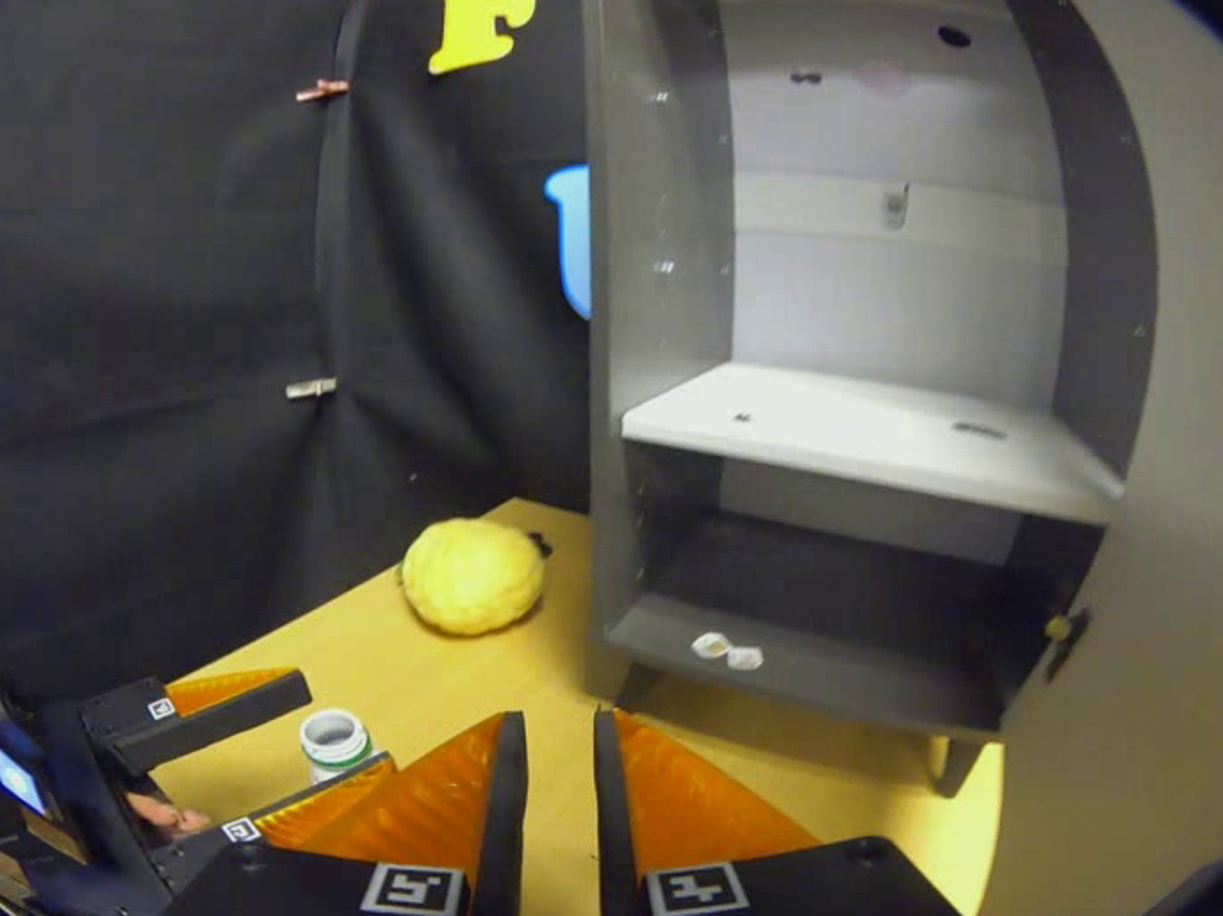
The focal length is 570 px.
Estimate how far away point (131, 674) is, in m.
0.706
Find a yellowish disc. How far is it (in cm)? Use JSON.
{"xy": [473, 560], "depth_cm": 56.4}
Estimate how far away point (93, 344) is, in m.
0.630
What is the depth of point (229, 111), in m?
0.702
